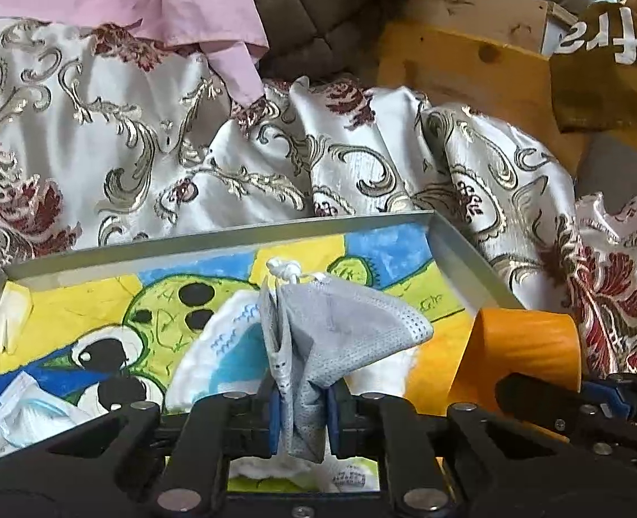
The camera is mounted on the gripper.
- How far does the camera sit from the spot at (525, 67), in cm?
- 37.8 centimetres.
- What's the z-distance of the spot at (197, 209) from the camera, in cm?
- 34.1 centimetres.
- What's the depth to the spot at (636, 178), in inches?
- 12.6 inches.
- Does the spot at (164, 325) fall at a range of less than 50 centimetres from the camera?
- Yes.
